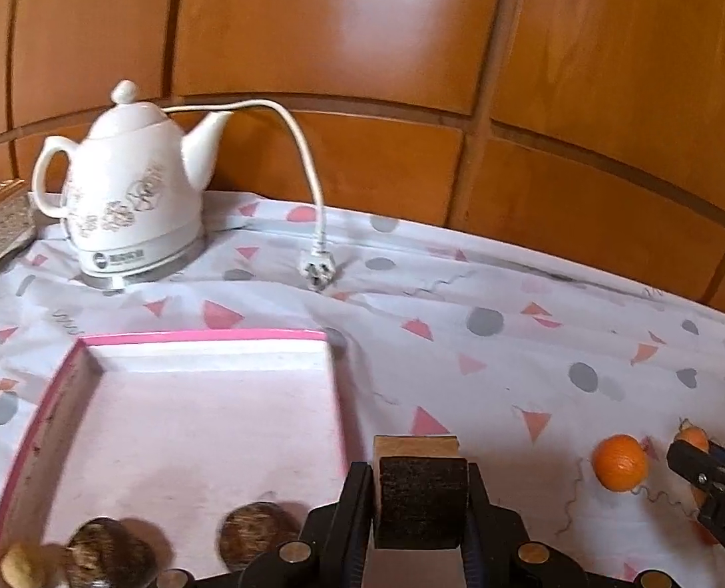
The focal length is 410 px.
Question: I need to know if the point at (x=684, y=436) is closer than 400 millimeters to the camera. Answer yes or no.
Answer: yes

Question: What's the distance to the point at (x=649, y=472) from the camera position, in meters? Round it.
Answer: 0.22 meters

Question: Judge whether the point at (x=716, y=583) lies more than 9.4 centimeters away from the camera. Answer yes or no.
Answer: yes

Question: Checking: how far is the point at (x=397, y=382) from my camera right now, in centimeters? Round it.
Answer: 27 centimeters

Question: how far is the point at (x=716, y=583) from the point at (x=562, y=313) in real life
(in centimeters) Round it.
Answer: 29 centimeters

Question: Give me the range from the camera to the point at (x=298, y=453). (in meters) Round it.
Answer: 0.21 meters

